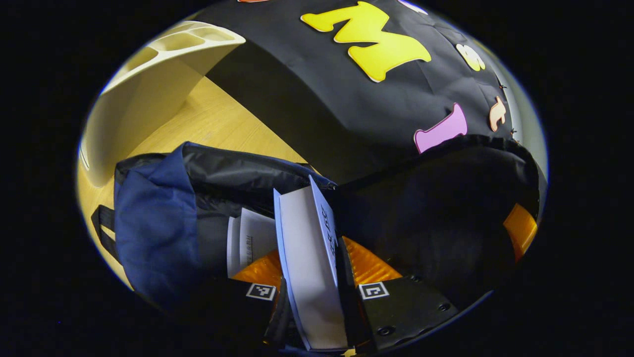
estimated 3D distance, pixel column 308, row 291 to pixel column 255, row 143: 35 centimeters
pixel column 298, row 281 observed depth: 9 centimeters
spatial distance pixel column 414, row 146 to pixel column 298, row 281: 54 centimeters
